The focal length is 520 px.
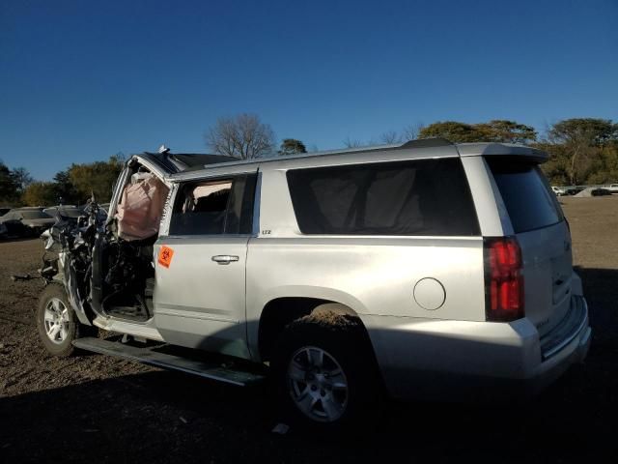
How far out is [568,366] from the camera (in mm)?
3260

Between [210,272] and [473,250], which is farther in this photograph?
[210,272]

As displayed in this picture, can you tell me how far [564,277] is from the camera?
354 cm

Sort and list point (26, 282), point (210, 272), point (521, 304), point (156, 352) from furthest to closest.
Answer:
point (26, 282), point (156, 352), point (210, 272), point (521, 304)

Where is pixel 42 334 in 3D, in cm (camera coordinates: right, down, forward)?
(-297, 115, 578)

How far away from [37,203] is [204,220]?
213 feet

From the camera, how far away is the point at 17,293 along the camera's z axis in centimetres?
943

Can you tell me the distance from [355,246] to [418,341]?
70cm

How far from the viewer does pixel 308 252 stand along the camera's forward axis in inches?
137

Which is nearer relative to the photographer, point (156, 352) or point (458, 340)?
point (458, 340)

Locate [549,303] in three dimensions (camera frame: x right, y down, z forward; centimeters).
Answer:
(150, 44, 322)

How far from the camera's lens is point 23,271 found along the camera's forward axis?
1252cm

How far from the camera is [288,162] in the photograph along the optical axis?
386 cm

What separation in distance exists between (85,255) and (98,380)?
134cm

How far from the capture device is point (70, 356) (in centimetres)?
554

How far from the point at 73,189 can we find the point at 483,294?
233 ft

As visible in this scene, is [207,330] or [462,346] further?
[207,330]

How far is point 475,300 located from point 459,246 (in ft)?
1.01

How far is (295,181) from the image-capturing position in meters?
3.77

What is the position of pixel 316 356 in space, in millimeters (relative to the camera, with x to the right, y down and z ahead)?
(49, 831, 3467)

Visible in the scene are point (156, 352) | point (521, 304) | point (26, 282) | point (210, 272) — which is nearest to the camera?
point (521, 304)

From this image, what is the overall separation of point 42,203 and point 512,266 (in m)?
66.4

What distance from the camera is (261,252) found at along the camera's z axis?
3701 mm
